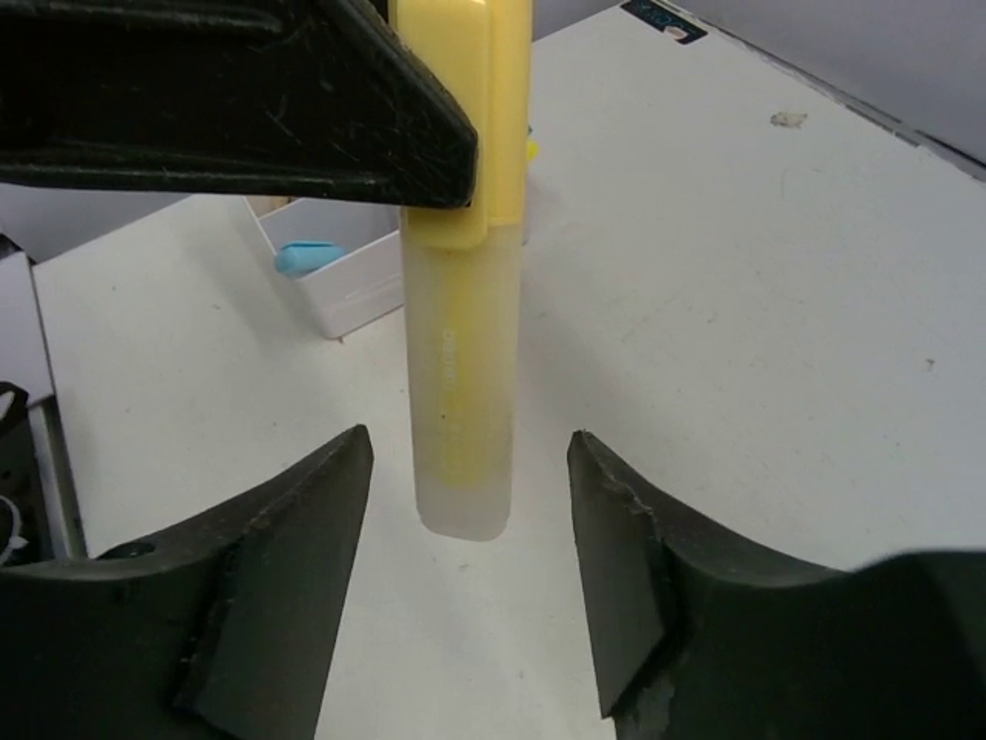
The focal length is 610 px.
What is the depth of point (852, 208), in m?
0.471
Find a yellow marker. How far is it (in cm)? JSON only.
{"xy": [473, 42], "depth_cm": 9.2}
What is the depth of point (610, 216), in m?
0.497
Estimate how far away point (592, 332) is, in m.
0.436
